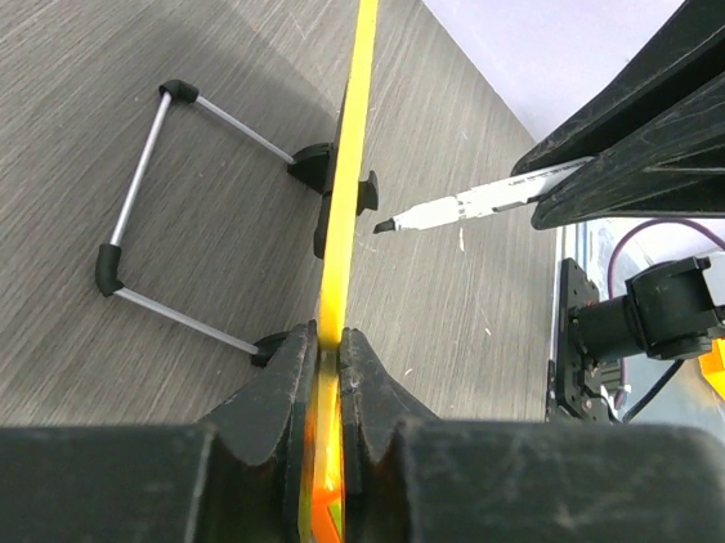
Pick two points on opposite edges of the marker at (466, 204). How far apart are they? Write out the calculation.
Real size ≈ 6.7 cm
Edges: (374, 230), (565, 178)
Size in the image = √((565 - 374)² + (230 - 178)²) = 198 px
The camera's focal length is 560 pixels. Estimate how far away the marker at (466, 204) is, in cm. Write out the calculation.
Distance = focal length · real size / size in the image = 560 · 6.7 / 198 = 18.9 cm
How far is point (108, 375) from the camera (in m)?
0.266
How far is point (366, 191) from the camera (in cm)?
40.9
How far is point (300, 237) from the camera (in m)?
0.385
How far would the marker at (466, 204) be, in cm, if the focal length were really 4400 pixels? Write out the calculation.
Distance = focal length · real size / size in the image = 4400 · 6.7 / 198 = 148.9 cm
